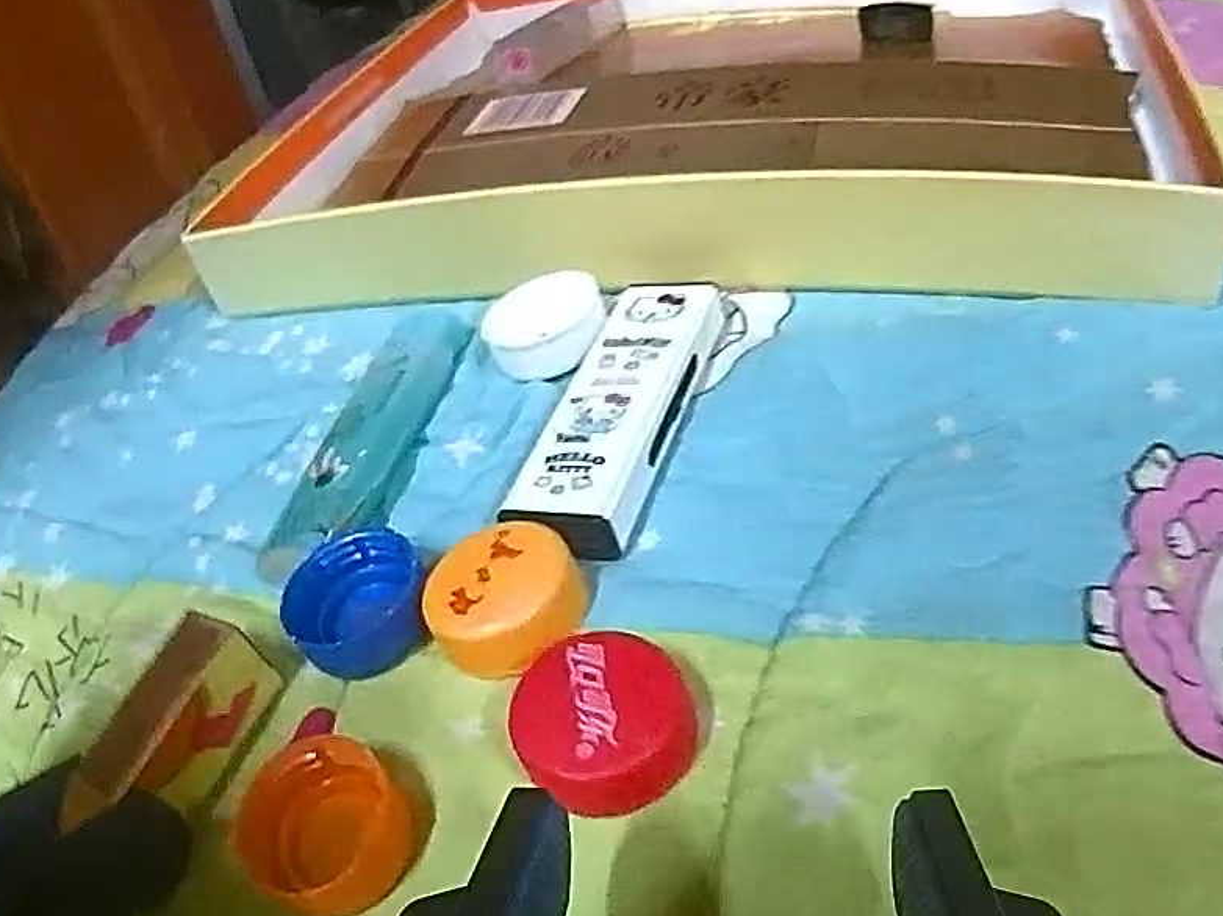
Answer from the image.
Q: Edge to edge, how wide is the red cap at x=602, y=710, in cm? Format: JSON
A: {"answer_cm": 2.9}
Q: From the red cap at x=602, y=710, how far is the blue cap at x=351, y=611, in cm? Format: JSON
A: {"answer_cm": 6.6}
Q: So which is further, the red cap at x=602, y=710 or the blue cap at x=351, y=611? Format: JSON
A: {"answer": "blue cap"}
